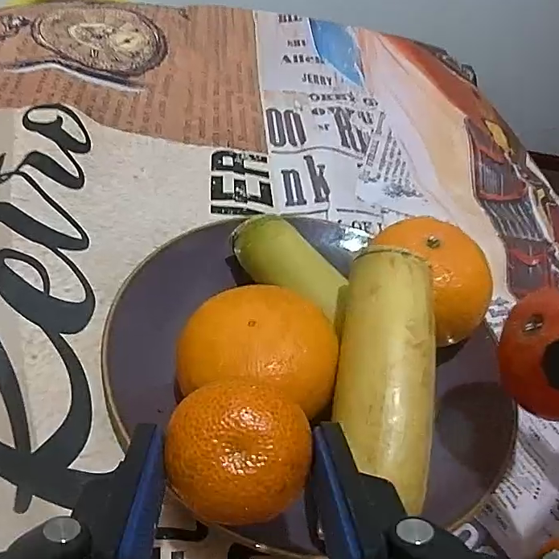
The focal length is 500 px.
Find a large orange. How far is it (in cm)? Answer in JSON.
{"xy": [238, 444], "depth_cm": 11.1}
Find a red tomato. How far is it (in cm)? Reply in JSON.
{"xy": [551, 313], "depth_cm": 15.0}
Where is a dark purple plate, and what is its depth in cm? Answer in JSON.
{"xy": [193, 266], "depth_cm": 24.6}
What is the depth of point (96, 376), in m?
0.204
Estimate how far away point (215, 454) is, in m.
0.110
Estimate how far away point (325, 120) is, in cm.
39.0
